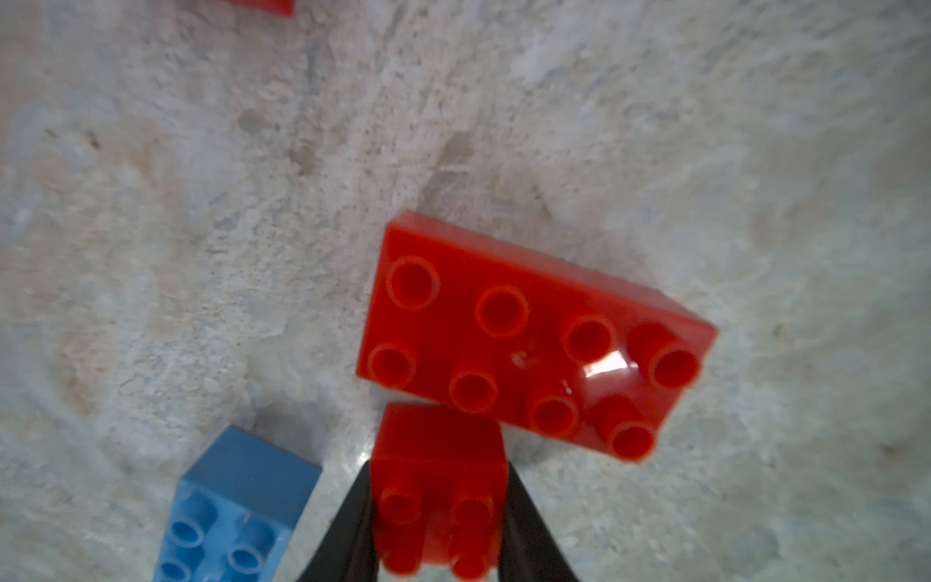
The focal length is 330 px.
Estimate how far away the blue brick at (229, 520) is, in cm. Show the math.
True size ~ 3.1 cm
Edge pixels: (175, 495), (286, 547)
Size in pixels = sqrt((286 - 175)**2 + (547 - 495)**2) = 123 px
Depth = focal length * true size / size in pixels = 330 * 3.1 / 123 = 8.3 cm
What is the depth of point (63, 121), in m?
0.076
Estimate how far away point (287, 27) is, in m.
0.067
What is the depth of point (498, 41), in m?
0.065
